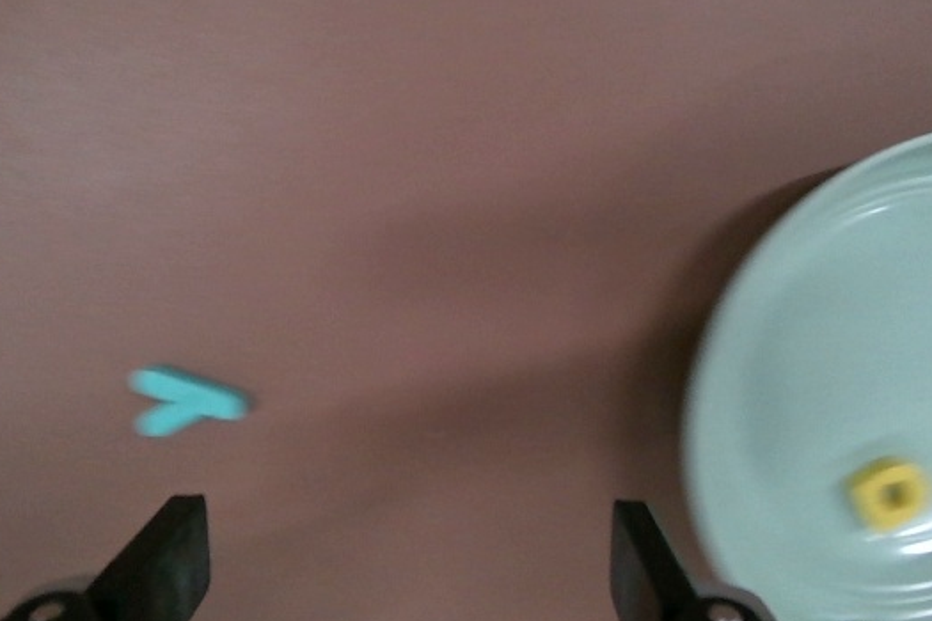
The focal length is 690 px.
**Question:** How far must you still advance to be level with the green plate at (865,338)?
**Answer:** Roughly 87mm

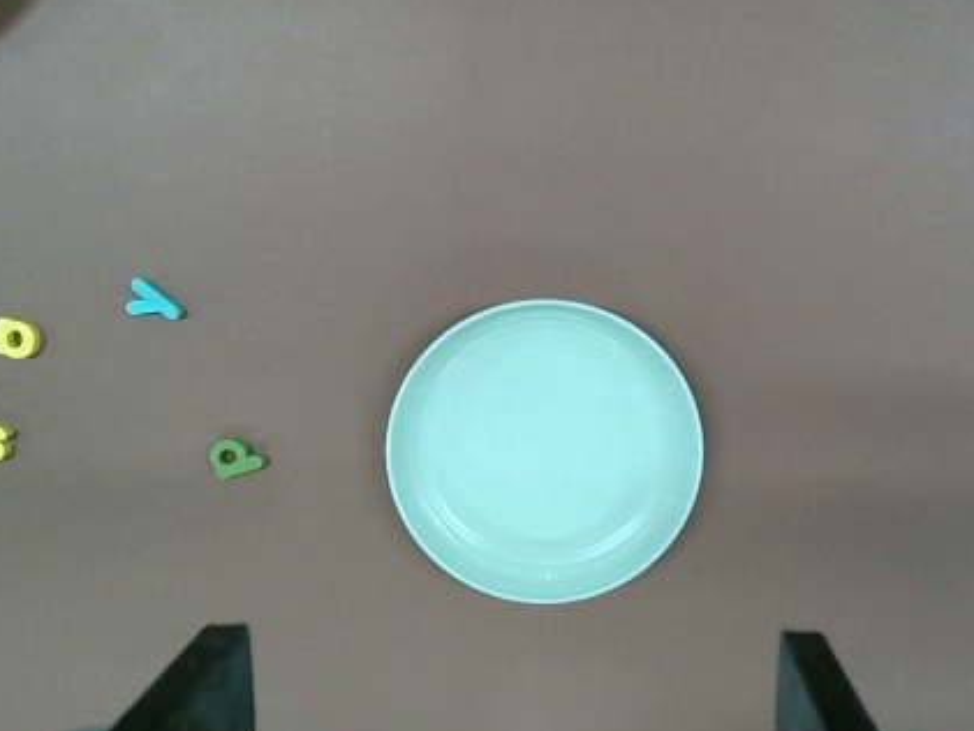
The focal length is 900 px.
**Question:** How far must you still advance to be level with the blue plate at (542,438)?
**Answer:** Roughly 412mm

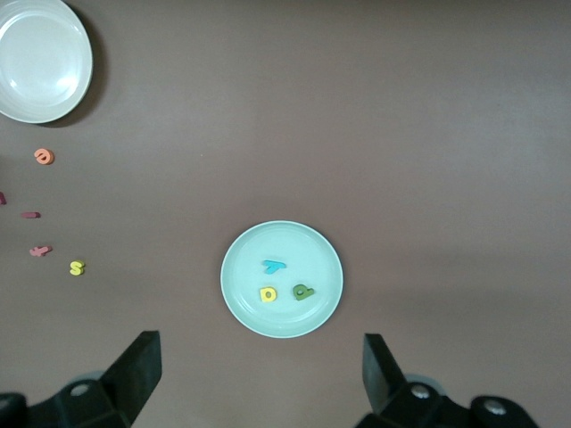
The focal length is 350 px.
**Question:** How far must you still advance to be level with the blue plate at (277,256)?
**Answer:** Roughly 408mm

